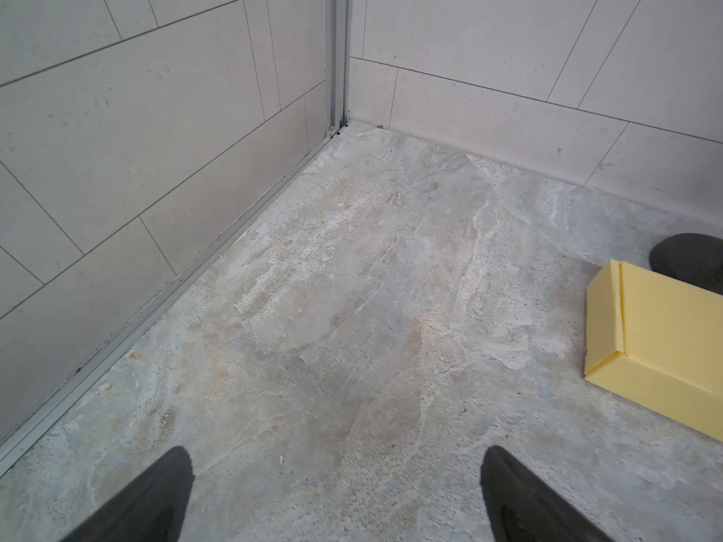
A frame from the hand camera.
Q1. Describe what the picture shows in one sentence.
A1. A gripper's two dark fingertips reach in over a mottled grey stone-look surface bordered by pale panelled walls, with a yellow box and a dark rounded object at the right.

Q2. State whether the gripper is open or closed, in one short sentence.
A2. The gripper is open.

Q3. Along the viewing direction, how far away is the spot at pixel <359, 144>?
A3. Looks like 48.5 cm.

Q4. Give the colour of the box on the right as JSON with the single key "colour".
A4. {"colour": "yellow"}

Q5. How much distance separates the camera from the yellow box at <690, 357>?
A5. Depth: 25.0 cm.

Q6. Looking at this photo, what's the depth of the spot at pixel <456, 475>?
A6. That's 22.2 cm.

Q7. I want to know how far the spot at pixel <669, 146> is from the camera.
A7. 42.1 cm.

